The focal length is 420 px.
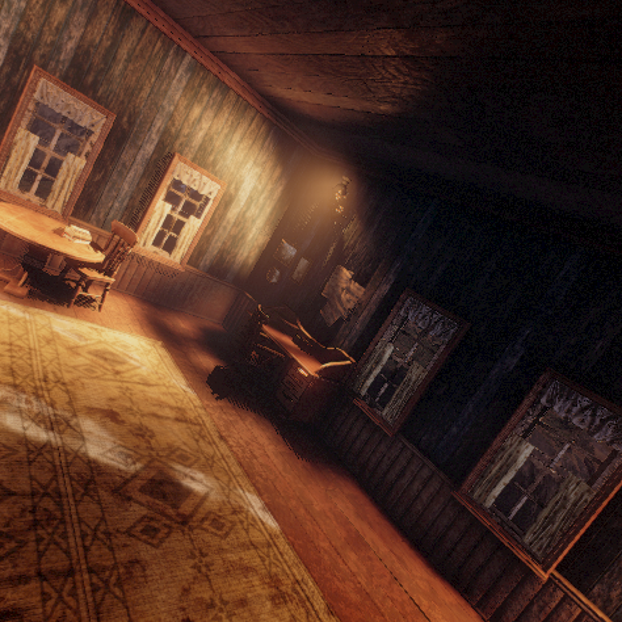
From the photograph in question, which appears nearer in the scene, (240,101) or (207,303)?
(240,101)

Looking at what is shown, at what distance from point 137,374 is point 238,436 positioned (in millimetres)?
1352

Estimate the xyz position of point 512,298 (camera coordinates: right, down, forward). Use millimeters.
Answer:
(2312, -139, 4987)

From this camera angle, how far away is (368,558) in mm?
4077

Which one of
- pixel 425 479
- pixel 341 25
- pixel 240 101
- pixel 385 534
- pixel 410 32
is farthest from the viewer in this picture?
pixel 240 101

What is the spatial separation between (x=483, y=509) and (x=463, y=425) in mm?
881

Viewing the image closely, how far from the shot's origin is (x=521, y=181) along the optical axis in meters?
4.48

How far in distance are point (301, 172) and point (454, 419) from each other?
5294 mm

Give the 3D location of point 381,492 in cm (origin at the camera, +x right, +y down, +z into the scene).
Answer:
(86, 228, 529)

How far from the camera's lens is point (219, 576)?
2.83 meters

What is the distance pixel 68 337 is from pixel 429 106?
14.6 feet

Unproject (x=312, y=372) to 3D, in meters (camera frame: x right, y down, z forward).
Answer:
(0.01, 0.83, 5.69)

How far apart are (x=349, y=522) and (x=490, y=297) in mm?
3054

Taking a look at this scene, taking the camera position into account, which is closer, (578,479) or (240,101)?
(578,479)

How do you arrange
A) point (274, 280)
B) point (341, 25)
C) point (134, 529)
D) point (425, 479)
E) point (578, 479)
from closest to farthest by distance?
point (134, 529), point (341, 25), point (578, 479), point (425, 479), point (274, 280)

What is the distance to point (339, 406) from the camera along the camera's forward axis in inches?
239

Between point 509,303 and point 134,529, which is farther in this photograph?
point 509,303

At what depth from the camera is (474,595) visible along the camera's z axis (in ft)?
14.2

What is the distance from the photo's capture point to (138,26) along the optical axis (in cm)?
555

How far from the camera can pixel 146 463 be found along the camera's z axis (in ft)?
11.2

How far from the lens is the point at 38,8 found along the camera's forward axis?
4.89 meters

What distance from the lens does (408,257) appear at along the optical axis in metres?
6.07

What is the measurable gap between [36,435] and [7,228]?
2.60 meters
